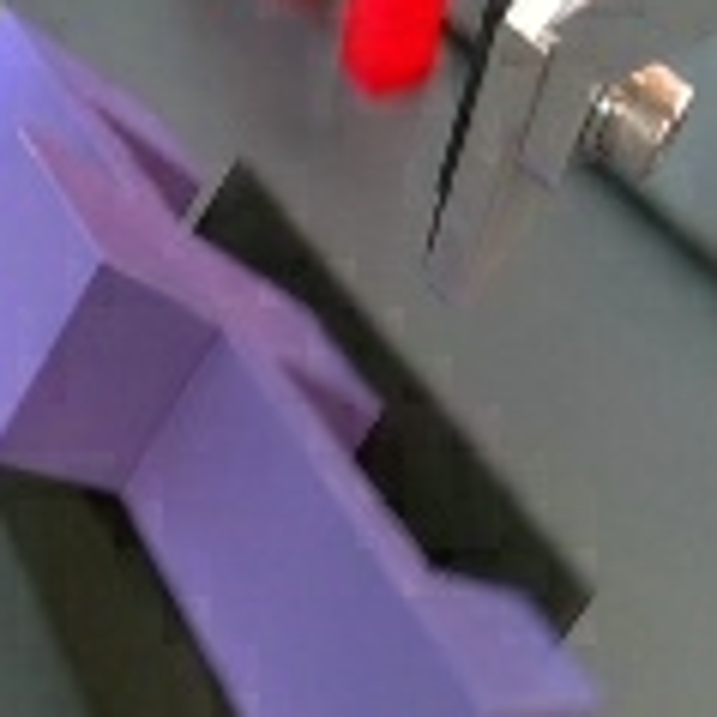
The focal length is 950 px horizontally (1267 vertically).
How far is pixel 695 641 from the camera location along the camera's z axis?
0.817ft

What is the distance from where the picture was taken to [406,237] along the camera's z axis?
0.312 m

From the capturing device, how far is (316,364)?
0.201 meters

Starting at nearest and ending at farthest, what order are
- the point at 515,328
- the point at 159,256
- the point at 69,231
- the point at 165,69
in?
the point at 69,231 → the point at 159,256 → the point at 515,328 → the point at 165,69

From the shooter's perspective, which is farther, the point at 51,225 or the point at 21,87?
the point at 21,87

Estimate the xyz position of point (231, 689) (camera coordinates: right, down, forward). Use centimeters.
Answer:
(-2.1, 4.0, 15.5)

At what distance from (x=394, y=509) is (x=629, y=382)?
0.109m

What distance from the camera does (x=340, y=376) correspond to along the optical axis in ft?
0.686

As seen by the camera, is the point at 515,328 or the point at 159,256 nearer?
the point at 159,256

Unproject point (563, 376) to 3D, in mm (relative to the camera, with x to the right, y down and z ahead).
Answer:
(58, 3, 292)

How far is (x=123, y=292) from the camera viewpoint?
0.463ft

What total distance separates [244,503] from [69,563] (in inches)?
1.98

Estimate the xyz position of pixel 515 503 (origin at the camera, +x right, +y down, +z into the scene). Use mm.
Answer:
(31, 22, 208)

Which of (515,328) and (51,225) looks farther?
(515,328)

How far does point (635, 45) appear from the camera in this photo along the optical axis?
10.7 cm

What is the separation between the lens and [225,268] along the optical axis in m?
0.195

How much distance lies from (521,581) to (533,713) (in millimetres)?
51

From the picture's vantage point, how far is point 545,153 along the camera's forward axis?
4.66 inches

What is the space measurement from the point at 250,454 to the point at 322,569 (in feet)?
0.063

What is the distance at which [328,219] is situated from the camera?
1.014ft

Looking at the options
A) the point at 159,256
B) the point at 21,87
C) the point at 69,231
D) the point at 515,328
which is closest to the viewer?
the point at 69,231

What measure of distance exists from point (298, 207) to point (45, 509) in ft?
0.459

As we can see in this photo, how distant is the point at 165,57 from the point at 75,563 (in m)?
0.197
